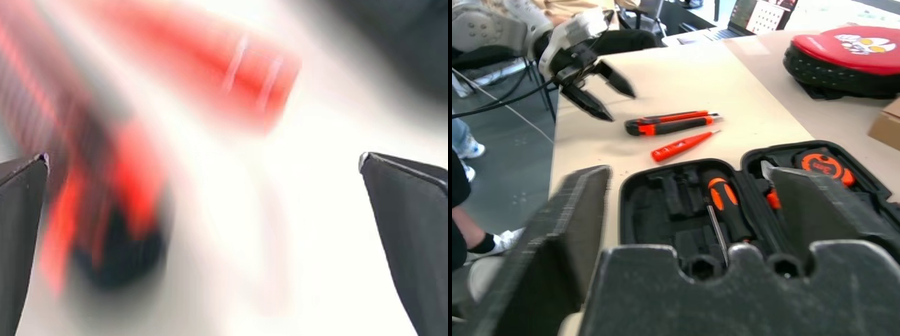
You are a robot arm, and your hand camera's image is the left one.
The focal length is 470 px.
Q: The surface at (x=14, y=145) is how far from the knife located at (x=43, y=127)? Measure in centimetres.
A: Best guess: 1.1cm.
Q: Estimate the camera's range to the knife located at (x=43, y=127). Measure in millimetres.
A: Looks like 141mm.
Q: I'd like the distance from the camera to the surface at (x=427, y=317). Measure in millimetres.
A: Roughly 84mm.
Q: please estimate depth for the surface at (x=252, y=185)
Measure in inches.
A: 6.5in from the camera.
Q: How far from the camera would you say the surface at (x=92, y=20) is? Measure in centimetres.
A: Close to 17.8cm.
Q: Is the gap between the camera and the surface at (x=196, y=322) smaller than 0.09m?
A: no
